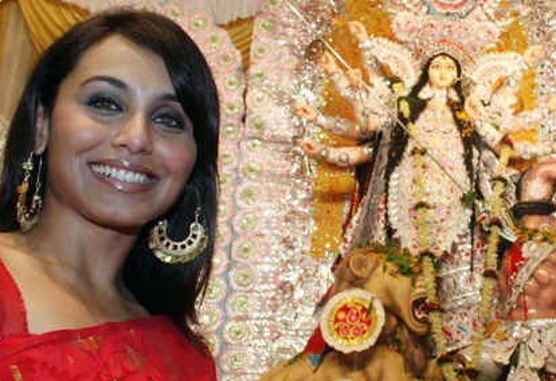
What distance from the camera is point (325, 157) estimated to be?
4.60 m

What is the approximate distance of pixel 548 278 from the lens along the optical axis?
13.5 feet

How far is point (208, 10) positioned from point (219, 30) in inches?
15.1

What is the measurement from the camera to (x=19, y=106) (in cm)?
123

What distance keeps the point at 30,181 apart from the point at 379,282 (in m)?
2.99

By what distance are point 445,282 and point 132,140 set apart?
365cm

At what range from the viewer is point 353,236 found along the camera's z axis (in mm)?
4567

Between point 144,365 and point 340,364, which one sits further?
point 340,364

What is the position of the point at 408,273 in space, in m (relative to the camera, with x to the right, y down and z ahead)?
(0.61, 0.39, 4.11)

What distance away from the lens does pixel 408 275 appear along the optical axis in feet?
13.5

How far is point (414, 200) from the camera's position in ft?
15.0

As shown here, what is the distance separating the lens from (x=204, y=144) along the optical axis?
4.19ft

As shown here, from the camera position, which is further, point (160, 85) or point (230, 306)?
point (230, 306)

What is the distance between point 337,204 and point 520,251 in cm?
104

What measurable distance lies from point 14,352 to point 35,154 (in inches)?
12.5

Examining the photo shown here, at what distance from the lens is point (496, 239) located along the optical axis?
173 inches

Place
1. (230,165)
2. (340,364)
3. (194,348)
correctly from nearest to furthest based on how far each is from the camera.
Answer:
(194,348) < (340,364) < (230,165)

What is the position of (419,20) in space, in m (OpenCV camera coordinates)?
(0.80, -0.96, 4.98)

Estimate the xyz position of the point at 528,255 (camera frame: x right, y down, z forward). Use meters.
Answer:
(1.21, 0.31, 4.20)

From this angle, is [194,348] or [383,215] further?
[383,215]

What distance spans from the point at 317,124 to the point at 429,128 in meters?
0.60

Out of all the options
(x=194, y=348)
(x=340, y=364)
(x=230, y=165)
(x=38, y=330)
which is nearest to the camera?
(x=38, y=330)

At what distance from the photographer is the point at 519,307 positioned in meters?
4.13
